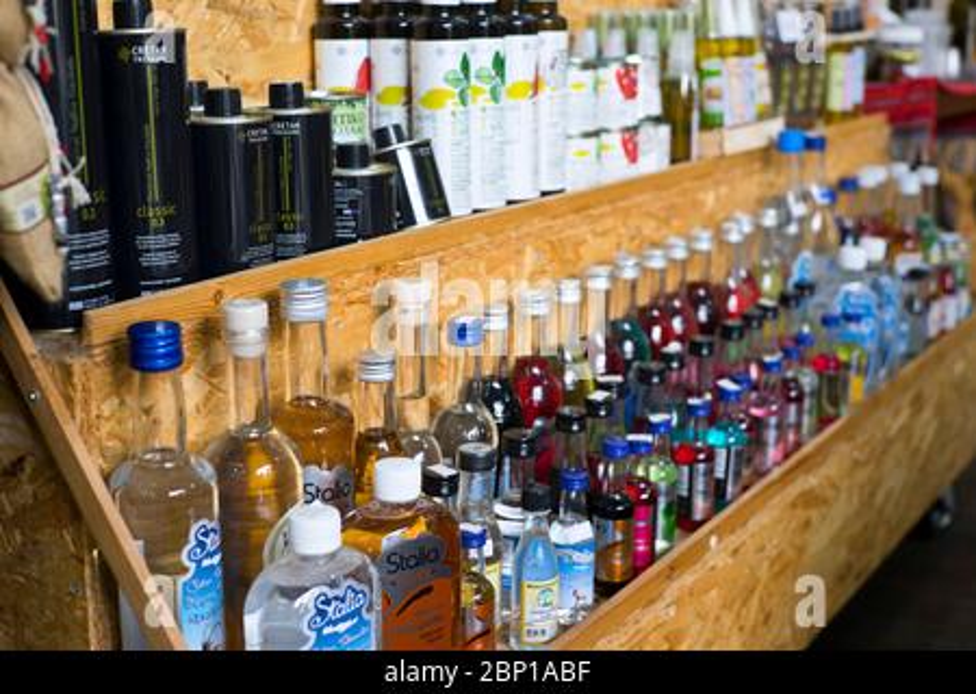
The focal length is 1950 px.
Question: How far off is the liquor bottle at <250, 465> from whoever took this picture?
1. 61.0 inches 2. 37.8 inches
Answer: 1

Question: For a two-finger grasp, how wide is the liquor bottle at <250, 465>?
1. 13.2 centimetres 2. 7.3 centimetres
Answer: 2

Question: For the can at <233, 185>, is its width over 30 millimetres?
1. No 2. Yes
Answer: 2

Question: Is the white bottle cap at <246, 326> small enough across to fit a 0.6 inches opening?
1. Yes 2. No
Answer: 2

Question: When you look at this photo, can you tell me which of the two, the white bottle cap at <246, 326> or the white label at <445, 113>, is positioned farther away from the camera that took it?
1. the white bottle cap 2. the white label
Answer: 2

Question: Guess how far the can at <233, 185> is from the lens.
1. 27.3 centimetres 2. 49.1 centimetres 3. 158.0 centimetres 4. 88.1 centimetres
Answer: 3

